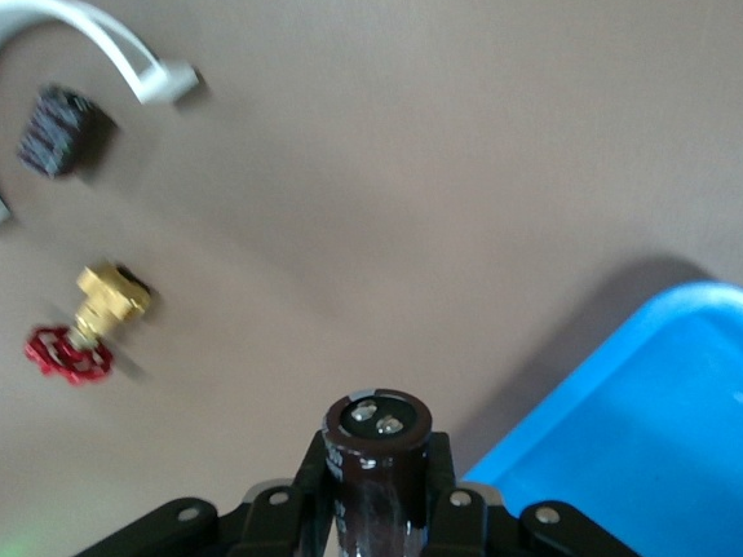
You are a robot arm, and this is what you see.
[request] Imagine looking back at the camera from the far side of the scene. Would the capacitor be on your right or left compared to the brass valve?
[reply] left
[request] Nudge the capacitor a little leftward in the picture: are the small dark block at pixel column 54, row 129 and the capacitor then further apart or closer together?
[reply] closer together
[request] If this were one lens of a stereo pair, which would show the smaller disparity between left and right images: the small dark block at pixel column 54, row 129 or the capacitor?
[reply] the small dark block
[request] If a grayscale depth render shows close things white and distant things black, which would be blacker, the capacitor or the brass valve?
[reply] the brass valve
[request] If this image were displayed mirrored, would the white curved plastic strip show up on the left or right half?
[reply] right
